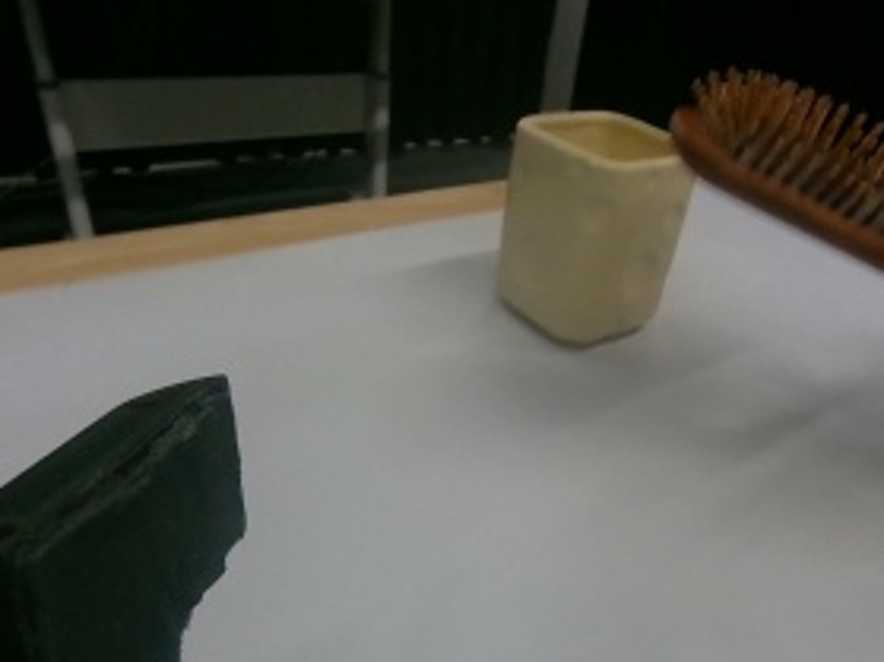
- Need depth of the cream square cup at (600, 172) from the camera. In centimeters, please. Roughly is fine. Digits only.
= 34
- the cream square cup at (600, 172) how wide
In centimeters, please. Roughly is fine. Digits only.
= 10
- Not the pixel distance, the real one: how far is the wooden hairbrush at (771, 140) from the cream square cup at (600, 172)? In centimeters, please. Roughly is fine. Digits only.
= 9
- Before I go further, how long is the cream square cup at (600, 172)? In centimeters, please. Roughly is fine. Digits only.
= 14
- i need the depth for the wooden hairbrush at (771, 140)
In centimeters, please. Roughly is fine. Digits only.
= 28
